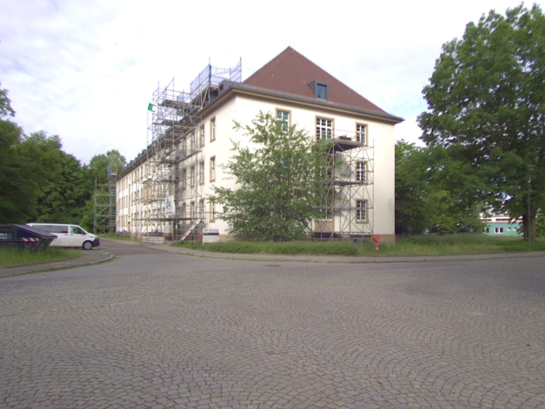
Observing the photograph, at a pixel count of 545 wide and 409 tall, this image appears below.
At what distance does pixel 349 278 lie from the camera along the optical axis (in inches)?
482

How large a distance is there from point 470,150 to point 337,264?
65.2ft

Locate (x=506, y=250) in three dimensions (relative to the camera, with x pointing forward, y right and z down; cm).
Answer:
(2663, 1560, 300)

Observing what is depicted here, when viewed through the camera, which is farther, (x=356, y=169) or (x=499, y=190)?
(x=356, y=169)

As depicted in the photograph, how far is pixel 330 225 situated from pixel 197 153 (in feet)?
48.3

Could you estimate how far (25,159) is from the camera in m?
49.0

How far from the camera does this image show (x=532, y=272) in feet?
46.8

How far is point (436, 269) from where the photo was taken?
14992mm

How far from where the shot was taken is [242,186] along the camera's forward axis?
27403 millimetres

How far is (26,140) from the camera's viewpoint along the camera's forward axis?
53055 mm

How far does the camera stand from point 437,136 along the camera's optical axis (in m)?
36.6

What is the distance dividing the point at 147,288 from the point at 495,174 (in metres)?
29.2

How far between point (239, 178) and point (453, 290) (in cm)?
2380

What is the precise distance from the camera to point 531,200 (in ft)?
103

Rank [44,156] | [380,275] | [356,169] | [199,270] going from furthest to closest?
[44,156] > [356,169] > [199,270] > [380,275]

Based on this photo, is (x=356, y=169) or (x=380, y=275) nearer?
(x=380, y=275)

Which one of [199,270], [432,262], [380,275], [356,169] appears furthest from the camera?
[356,169]

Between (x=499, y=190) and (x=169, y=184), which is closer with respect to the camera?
(x=499, y=190)

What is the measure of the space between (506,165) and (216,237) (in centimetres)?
2107

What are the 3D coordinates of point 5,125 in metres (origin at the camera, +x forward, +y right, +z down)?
(52.78, -32.75, -9.42)

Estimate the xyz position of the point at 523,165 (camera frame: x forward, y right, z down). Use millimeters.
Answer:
(27906, 17459, -2620)

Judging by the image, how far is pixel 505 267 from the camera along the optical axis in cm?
1621

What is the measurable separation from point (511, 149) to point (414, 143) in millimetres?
19881
